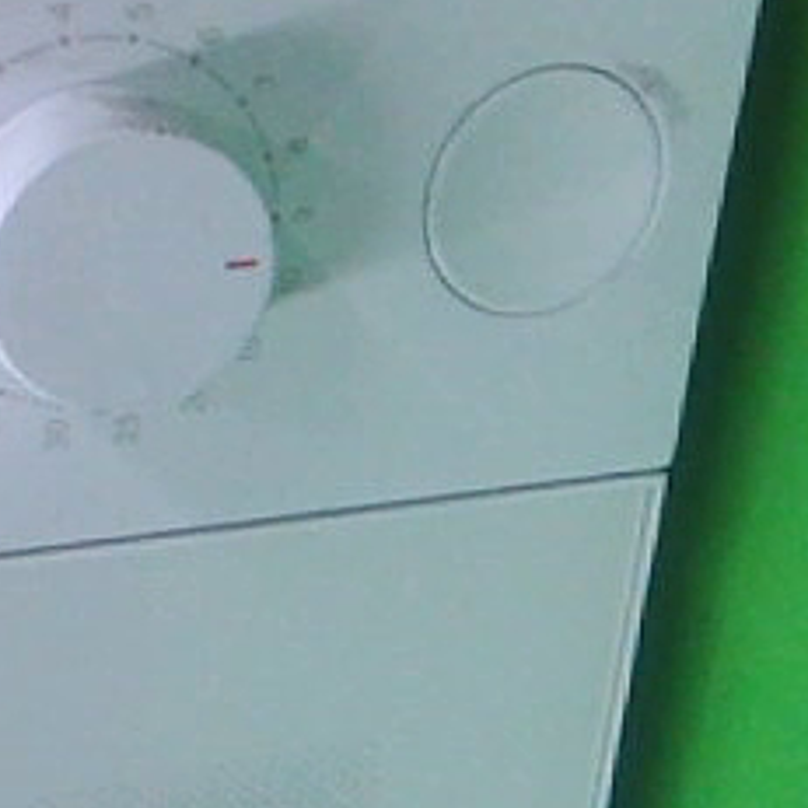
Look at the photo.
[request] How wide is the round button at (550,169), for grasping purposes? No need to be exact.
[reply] around 0.03 meters
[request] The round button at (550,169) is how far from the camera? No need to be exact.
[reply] around 0.23 meters
